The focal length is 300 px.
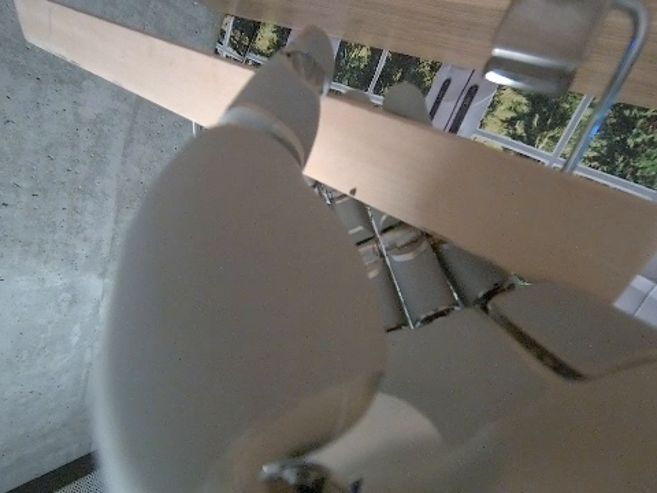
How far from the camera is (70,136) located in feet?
2.530

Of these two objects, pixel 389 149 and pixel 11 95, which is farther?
pixel 11 95

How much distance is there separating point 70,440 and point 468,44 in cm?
163.0

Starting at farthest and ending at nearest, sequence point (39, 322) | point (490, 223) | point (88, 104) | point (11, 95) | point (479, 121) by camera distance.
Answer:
point (39, 322)
point (88, 104)
point (11, 95)
point (479, 121)
point (490, 223)

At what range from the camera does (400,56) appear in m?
0.558

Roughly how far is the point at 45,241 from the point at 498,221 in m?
1.084

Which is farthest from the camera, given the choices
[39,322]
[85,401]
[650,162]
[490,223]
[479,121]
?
[85,401]

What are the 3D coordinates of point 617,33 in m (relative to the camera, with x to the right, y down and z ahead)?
(0.267, -0.180, 0.279)

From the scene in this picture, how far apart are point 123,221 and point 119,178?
0.124 metres

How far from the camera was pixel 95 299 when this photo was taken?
981mm

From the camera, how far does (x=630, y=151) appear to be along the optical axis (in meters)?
0.379

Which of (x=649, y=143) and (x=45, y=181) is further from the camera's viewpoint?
(x=45, y=181)

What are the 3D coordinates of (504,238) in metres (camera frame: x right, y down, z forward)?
(0.053, -0.002, 0.091)

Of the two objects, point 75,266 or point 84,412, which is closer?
point 75,266

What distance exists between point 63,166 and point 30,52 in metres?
0.227

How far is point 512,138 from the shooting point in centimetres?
44.8

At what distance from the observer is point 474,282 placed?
0.097 metres

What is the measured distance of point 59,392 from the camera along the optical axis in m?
1.024

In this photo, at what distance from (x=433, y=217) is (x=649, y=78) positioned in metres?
0.403

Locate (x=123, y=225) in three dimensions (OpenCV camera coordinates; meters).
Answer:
(-0.624, -0.058, 0.949)

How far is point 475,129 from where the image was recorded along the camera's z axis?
477 millimetres

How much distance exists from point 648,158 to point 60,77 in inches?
42.93

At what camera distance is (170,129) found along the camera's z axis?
92.9 centimetres
